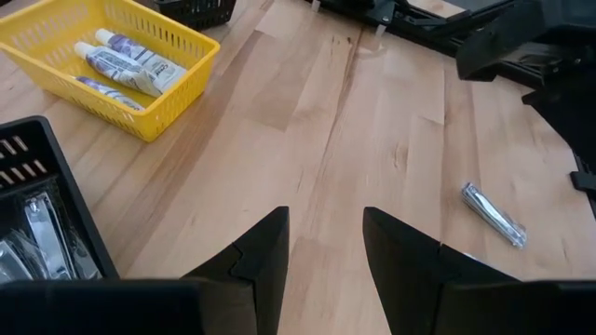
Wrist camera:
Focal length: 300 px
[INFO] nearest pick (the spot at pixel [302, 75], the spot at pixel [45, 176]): spot at pixel [45, 176]
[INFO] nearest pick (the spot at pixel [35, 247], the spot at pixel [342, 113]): spot at pixel [35, 247]
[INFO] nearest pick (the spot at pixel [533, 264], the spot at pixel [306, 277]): spot at pixel [306, 277]
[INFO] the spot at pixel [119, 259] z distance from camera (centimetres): 22
